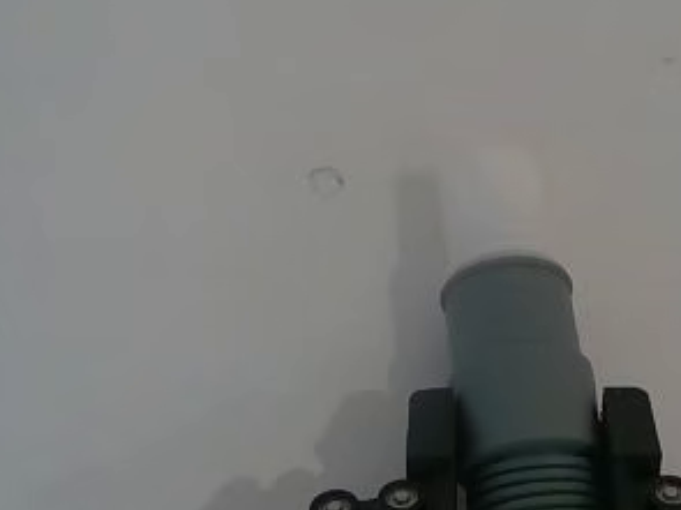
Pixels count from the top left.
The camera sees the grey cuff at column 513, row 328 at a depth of 0.160 m.
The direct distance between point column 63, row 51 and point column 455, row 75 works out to 0.080 m.
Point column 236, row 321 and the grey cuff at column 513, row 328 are 0.051 m apart.
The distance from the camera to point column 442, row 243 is 0.181 m.
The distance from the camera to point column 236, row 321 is 0.172 m.
